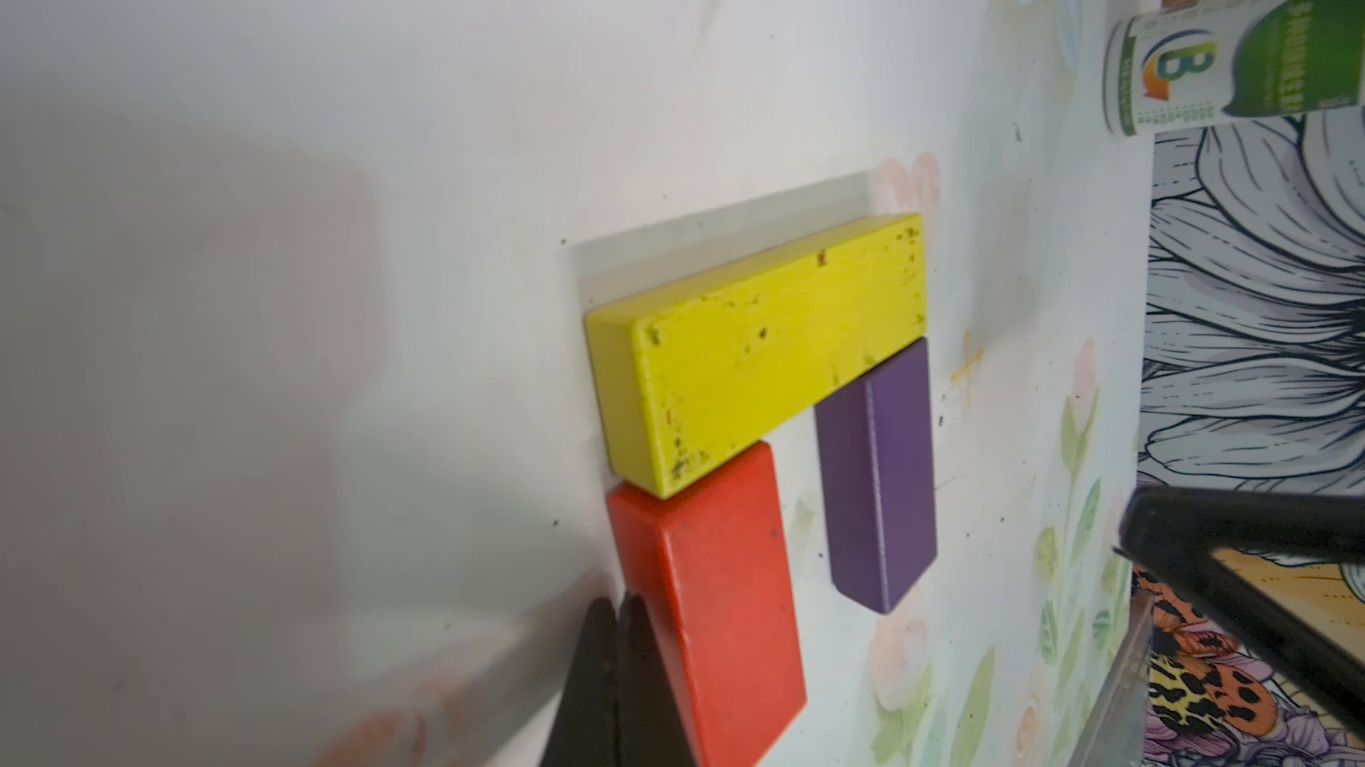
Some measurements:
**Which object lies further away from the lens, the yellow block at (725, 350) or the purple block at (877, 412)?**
The purple block

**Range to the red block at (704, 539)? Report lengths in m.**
0.090 m

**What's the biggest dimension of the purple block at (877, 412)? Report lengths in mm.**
60 mm

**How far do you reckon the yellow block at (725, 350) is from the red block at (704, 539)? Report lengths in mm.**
30 mm

